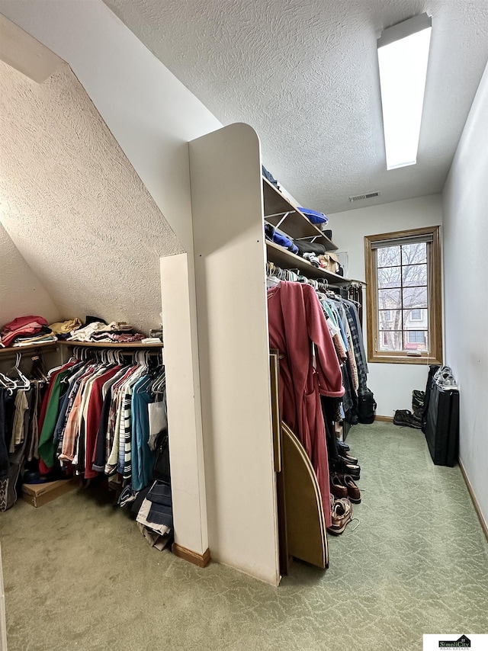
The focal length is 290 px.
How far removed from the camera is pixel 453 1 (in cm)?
121

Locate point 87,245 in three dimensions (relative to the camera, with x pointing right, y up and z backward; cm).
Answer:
(-94, 49, -176)

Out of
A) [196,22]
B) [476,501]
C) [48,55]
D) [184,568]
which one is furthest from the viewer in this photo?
[476,501]

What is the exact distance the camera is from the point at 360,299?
3.59 metres

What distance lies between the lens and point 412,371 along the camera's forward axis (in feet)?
11.3

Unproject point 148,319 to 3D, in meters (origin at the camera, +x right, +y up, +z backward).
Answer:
(-0.71, 0.05, -2.18)

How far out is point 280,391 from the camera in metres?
1.63

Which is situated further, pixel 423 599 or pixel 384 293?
pixel 384 293

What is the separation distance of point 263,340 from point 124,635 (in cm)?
138

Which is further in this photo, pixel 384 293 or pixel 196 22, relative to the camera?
pixel 384 293

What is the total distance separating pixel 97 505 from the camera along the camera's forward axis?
7.01ft

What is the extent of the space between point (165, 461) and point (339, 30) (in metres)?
2.37

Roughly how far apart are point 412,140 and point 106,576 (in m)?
3.39

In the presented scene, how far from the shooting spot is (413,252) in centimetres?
346

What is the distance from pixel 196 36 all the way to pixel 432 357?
3569 mm

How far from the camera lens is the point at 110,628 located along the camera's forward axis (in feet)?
4.14

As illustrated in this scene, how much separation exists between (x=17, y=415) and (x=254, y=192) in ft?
7.58

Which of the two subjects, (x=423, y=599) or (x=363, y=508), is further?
(x=363, y=508)

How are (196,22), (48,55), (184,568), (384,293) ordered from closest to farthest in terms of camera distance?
(48,55) < (196,22) < (184,568) < (384,293)

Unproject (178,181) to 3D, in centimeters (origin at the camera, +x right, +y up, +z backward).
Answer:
(-33, 72, -146)

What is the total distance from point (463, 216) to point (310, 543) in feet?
8.14

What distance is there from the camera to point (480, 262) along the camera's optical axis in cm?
181

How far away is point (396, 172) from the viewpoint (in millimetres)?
2664
